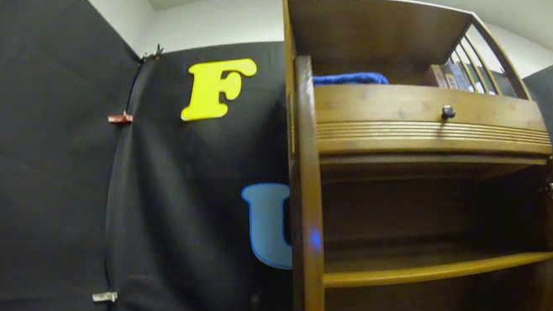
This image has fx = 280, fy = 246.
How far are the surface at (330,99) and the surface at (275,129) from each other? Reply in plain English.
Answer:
They're about 49.5 cm apart.
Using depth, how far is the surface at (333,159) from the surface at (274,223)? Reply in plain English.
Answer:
That's roughly 45.8 cm.
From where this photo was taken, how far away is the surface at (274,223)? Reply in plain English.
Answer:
83.1 cm from the camera.
